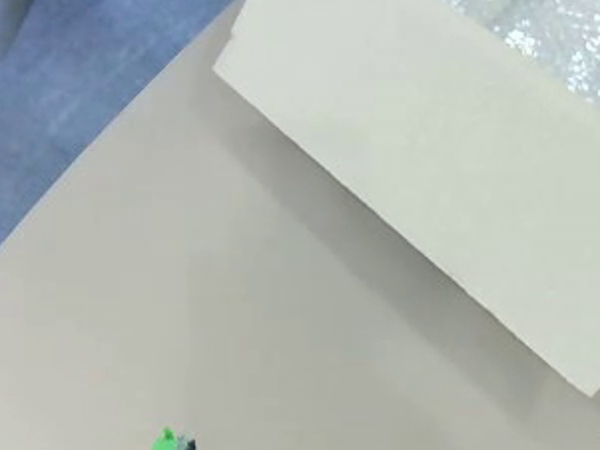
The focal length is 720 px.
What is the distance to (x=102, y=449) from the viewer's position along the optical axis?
19.54 inches

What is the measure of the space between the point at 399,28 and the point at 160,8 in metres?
1.450

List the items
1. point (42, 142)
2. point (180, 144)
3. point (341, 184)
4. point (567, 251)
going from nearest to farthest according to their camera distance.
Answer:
point (567, 251) → point (341, 184) → point (180, 144) → point (42, 142)

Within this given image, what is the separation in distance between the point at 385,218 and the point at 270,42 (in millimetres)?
144

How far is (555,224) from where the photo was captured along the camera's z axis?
1.244 ft

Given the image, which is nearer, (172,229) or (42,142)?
(172,229)

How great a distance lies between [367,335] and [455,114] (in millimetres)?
155

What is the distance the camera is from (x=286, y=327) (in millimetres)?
482

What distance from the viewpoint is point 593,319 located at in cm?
37.1

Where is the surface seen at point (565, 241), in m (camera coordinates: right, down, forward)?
(0.145, 0.009, 0.377)

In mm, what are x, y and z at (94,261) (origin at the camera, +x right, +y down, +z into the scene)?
(-157, 27, 537)

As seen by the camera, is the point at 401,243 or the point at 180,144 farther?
the point at 180,144

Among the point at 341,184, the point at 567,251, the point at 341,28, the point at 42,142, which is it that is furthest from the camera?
the point at 42,142

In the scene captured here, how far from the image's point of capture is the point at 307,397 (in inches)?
18.32

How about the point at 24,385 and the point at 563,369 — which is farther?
the point at 24,385

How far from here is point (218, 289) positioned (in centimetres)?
50.2

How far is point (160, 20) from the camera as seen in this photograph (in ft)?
5.683

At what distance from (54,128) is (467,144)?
1520 millimetres

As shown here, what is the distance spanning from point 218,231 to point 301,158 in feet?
0.260

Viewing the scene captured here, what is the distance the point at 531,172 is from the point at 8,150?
1.640 meters

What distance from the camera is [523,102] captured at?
385 millimetres

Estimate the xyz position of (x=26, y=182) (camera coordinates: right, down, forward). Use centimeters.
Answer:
(-68.1, -10.9, 171.3)

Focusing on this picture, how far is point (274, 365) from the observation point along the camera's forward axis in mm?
477
